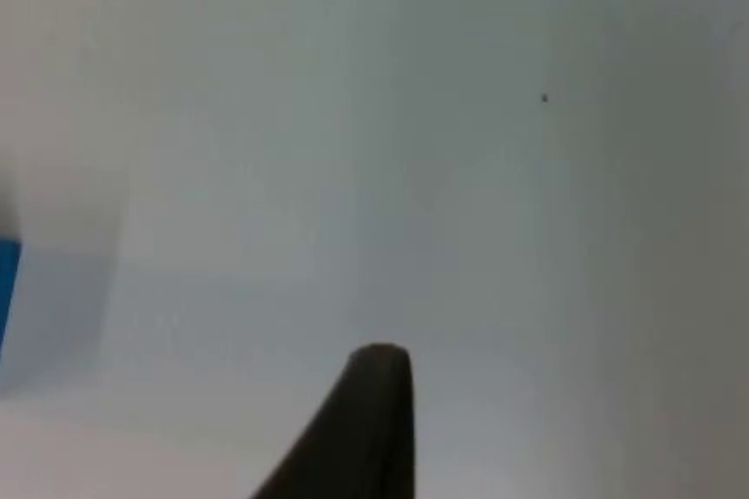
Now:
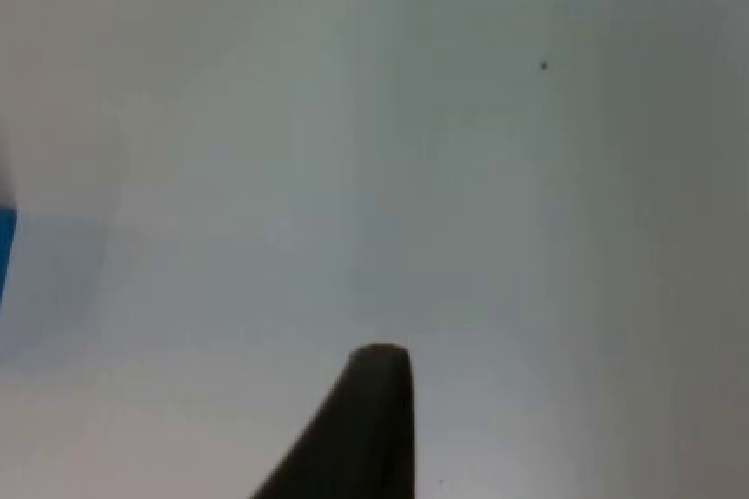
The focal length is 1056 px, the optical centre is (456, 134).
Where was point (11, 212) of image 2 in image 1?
[15, 244]
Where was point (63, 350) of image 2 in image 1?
[66, 381]
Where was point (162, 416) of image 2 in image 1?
[164, 447]
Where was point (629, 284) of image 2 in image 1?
[630, 312]
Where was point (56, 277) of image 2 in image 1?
[59, 308]
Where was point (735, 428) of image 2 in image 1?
[738, 457]
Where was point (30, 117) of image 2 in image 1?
[34, 149]
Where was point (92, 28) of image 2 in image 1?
[97, 61]
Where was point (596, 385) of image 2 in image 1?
[598, 414]
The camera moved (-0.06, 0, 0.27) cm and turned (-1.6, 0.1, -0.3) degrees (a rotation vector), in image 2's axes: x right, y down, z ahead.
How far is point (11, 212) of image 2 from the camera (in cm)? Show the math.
In image 1: (15, 244)
Lens distortion: small
Corrected for the turn = (15, 244) rotated by (1.6, -0.1, 0.3) degrees = (13, 212)
Shift in x = 13 - 11 = 2 px, too small to triangulate
Depth by eye ≈ 32.9 cm
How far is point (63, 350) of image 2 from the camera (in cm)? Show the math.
In image 1: (66, 381)
Lens distortion: small
Corrected for the turn = (66, 381) rotated by (1.6, -0.1, 0.3) degrees = (65, 348)
Shift in x = 65 - 63 = 2 px, too small to triangulate
Depth by eye ≈ 32.5 cm
